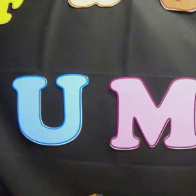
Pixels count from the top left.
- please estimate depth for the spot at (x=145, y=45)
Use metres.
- Around 0.812 metres
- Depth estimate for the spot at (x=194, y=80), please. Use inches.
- Around 30.5 inches
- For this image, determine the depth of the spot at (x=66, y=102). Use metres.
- Around 0.851 metres
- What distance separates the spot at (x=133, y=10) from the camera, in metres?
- Around 0.823 metres
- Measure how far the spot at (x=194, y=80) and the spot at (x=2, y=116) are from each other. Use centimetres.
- Around 84.9 centimetres
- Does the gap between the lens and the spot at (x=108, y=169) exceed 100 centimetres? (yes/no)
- No
